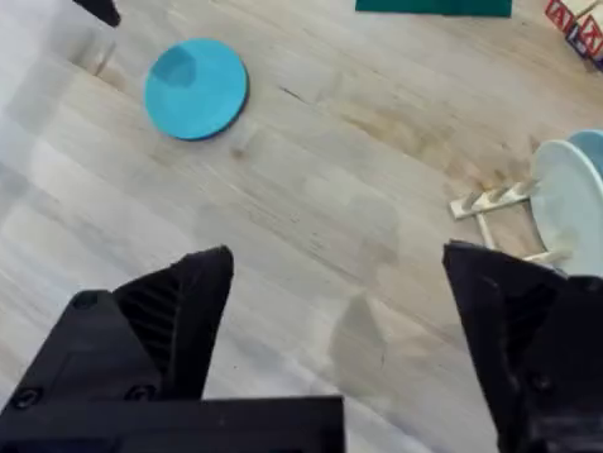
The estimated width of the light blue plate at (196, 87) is 11 cm.
